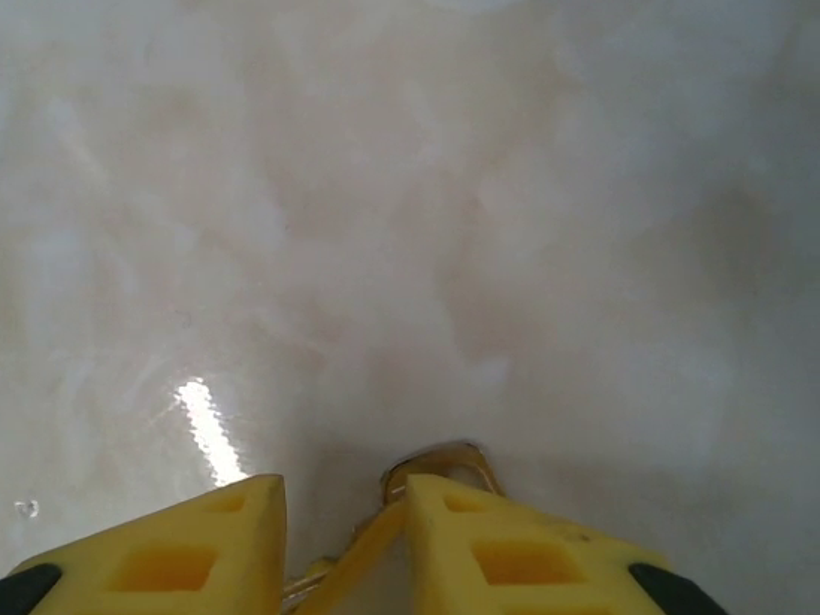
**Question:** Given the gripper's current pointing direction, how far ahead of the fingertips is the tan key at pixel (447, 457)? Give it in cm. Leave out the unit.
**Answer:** 0.7

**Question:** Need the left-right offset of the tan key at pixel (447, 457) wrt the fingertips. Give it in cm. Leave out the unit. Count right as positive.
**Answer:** 1.7

